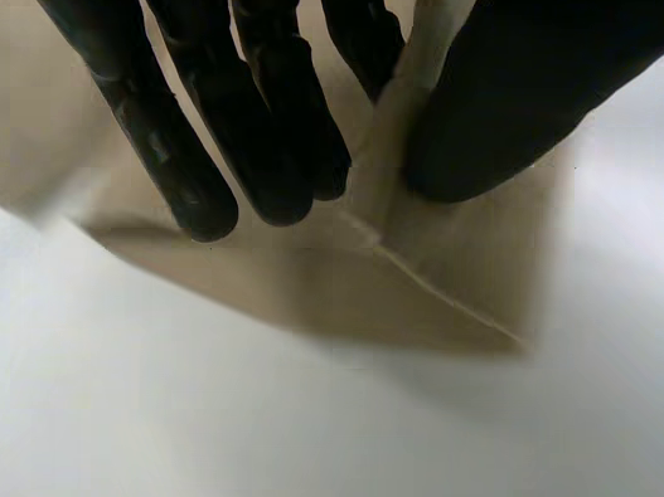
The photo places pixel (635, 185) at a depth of 0.224 metres.
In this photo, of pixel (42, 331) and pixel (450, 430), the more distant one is pixel (42, 331).
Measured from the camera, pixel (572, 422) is 0.193 metres away.
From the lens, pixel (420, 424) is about 0.200 metres away.
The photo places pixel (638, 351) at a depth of 0.198 metres.
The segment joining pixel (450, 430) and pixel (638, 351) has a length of 0.082 metres.
